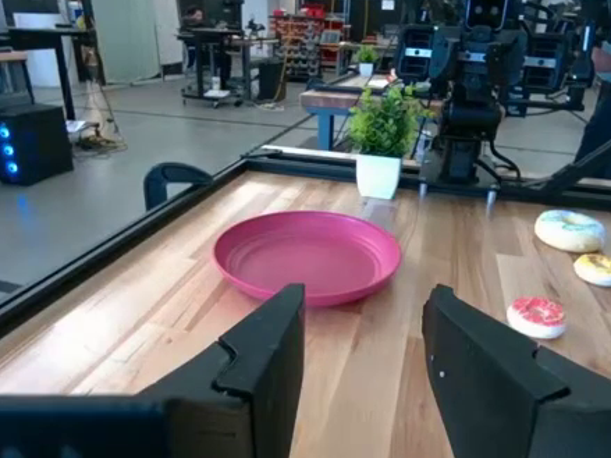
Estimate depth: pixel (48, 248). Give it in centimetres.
Depth: 256.2 cm.
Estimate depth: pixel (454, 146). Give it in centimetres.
Depth: 70.2 cm.
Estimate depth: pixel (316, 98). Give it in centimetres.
Depth: 191.8 cm.
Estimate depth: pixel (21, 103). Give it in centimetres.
Depth: 373.0 cm.
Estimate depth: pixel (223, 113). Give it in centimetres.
Depth: 552.0 cm.
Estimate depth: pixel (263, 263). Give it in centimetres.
Depth: 49.6 cm.
